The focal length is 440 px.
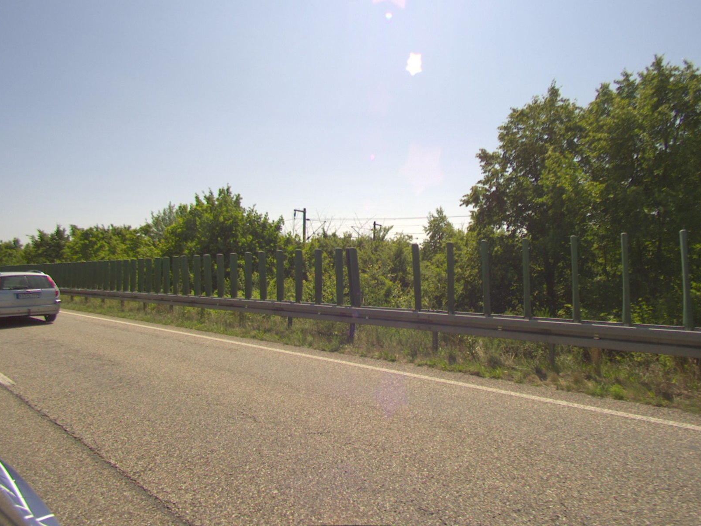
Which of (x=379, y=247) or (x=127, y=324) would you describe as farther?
(x=379, y=247)

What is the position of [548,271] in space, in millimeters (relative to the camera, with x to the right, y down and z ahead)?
(6362, 252, 13965)

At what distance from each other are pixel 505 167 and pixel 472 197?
1521 mm

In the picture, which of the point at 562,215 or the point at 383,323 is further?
the point at 562,215

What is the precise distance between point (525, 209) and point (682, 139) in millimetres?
4555

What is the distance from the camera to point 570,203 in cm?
1089

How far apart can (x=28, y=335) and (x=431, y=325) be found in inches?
372

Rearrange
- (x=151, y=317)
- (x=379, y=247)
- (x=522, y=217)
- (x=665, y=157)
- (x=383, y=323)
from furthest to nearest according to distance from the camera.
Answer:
(x=379, y=247)
(x=522, y=217)
(x=151, y=317)
(x=665, y=157)
(x=383, y=323)

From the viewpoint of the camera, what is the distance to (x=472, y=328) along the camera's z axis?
6.87 m

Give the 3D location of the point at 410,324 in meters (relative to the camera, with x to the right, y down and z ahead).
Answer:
(1.06, 1.05, 7.69)

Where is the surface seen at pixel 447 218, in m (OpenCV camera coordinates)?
(5.77, -2.55, 25.70)

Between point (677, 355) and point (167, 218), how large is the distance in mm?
44110

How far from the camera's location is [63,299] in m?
10.7

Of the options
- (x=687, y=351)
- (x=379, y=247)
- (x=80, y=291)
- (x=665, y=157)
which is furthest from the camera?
(x=379, y=247)

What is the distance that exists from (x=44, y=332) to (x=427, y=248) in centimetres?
1903

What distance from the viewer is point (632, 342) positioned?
18.0ft

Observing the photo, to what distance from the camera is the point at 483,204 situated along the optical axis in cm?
1333

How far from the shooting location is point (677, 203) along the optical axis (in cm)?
902

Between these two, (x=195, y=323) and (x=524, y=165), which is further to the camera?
(x=524, y=165)

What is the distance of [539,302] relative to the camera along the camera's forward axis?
13.8 m

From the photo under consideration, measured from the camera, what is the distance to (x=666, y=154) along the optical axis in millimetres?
11212

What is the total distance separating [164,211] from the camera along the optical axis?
42101 millimetres

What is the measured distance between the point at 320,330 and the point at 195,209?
1297 centimetres
